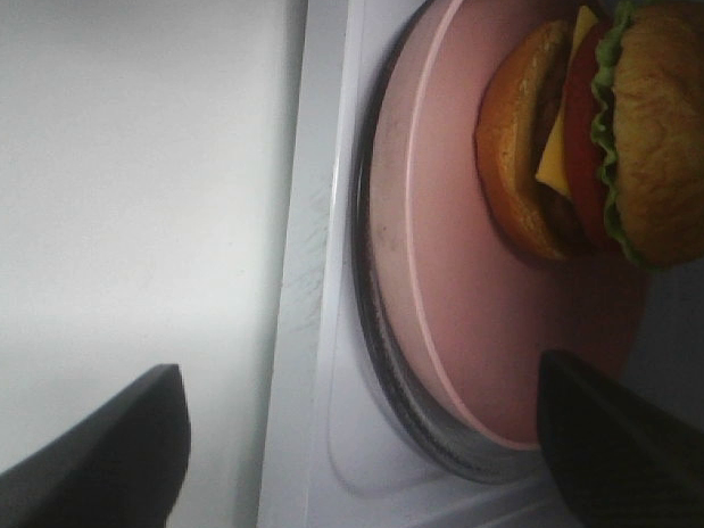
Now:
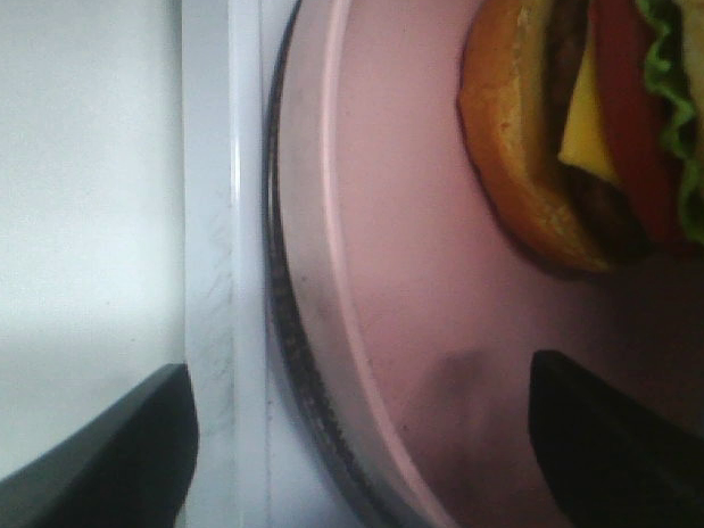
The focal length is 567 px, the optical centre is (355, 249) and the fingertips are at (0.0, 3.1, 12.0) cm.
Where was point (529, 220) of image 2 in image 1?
[512, 217]
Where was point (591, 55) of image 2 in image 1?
[562, 115]
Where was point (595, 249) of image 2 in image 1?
[553, 242]
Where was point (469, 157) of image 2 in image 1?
[477, 172]
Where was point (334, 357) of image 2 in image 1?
[397, 277]
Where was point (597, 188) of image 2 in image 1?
[557, 199]
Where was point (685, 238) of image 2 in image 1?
[607, 236]
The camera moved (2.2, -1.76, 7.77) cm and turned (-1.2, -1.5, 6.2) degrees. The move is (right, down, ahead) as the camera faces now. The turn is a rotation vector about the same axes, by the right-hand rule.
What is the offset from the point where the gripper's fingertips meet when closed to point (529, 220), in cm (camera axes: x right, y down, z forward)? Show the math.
In image 1: (512, 217)
Lens distortion: small
Without the rotation = (512, 217) rotated by (1.2, 1.5, -6.2) degrees = (523, 187)
Parallax in y = 187 - 220 = -33 px
Pixels from centre = 187 - 249 = -62 px
Depth = (focal length × move down - pixels from centre × move ahead) / parallax = (567 × (-1.76) - (-62) × 7.77) / (-33) = (-997.92 - (-481.74)) / (-33) = -516.18 / (-33) = 15.6 cm
Right of the camera = (x - centre x) × depth / focal length = (529 - 355) × 15.6 / 567 = 4.8 cm
Down from the camera = (y - centre y) × depth / focal length = (220 - 249) × 15.6 / 567 = -0.8 cm
Offset = (right, down, depth) - fingertips = (4.8, -0.8, 15.6) - (0.0, 3.1, 12.0) = (4.8, -3.9, 3.6) cm
Is that point where the fingertips would close? no
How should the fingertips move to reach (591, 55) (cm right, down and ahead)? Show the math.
In image 1: (562, 115)
Lens distortion: small
Without the rotation = (562, 115) rotated by (1.2, 1.5, -6.2) degrees = (564, 78)
Parallax in x = 564 - 591 = -27 px
Pixels from centre = 564 - 355 = 209 px
Depth = (focal length × move right - pixels from centre × move ahead) / parallax = (567 × 2.2 - 209 × 7.77) / (-27) = (1247.4 - 1623.93) / (-27) = -376.53 / (-27) = 13.9 cm
Right of the camera = (x - centre x) × depth / focal length = (591 - 355) × 13.9 / 567 = 5.8 cm
Down from the camera = (y - centre y) × depth / focal length = (55 - 249) × 13.9 / 567 = -4.8 cm
Offset = (right, down, depth) - fingertips = (5.8, -4.8, 13.9) - (0.0, 3.1, 12.0) = (5.8, -7.9, 1.9) cm
Is that point where the fingertips would close? no
